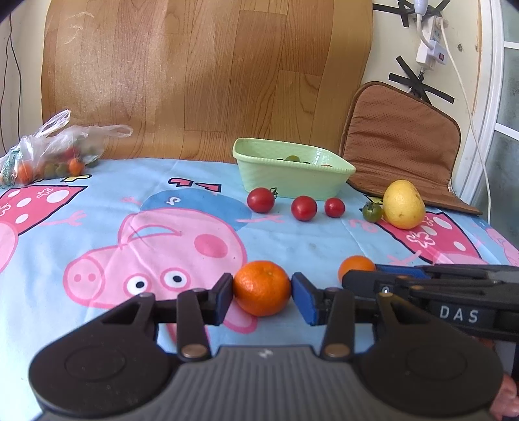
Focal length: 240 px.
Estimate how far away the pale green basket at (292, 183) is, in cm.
31.9
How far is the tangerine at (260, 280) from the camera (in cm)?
14.6
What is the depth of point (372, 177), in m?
0.469
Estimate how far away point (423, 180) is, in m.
0.517
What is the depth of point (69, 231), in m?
0.191
